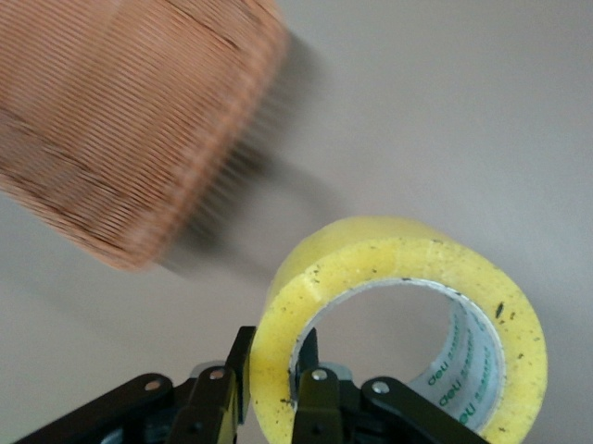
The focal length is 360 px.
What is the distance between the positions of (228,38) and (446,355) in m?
0.291

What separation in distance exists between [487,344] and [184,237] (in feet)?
0.936

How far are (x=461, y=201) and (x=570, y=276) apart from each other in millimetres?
118

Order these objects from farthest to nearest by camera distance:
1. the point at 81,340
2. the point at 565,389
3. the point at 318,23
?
1. the point at 81,340
2. the point at 565,389
3. the point at 318,23

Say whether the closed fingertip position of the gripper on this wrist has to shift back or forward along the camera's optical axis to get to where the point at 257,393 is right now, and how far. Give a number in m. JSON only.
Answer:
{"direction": "back", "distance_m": 0.032}

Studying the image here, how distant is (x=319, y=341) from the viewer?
0.352 meters

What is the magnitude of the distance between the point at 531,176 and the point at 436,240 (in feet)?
0.807

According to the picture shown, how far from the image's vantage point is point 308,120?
318 mm

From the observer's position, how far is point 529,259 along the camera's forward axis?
0.318m

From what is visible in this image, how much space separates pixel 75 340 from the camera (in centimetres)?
38.5

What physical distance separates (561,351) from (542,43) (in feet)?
0.887

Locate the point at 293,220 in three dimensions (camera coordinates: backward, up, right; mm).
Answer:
(-335, 5, -6)

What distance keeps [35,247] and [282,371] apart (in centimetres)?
36.4

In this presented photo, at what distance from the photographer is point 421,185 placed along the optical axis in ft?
1.042

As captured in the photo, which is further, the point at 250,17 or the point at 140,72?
the point at 140,72

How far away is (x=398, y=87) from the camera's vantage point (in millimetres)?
306

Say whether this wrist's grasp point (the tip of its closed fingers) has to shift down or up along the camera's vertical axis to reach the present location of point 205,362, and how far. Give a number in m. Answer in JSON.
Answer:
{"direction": "down", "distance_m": 0.079}

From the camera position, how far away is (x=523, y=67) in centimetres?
29.3

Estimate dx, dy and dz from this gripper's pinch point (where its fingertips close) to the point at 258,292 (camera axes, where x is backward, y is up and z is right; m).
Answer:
(-0.186, -0.003, -0.029)

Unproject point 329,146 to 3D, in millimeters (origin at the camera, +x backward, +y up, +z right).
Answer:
(-320, 71, 27)

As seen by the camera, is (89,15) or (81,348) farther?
(81,348)

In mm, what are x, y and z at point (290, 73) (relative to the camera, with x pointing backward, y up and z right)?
(-313, 133, -8)

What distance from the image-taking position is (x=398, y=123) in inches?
12.25

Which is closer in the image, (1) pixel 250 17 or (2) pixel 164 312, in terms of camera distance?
(1) pixel 250 17

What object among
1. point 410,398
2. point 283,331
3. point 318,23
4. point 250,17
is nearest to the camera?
point 410,398

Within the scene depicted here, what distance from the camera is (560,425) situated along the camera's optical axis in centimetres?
33.9

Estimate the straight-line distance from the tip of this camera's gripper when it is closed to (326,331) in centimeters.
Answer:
19.3
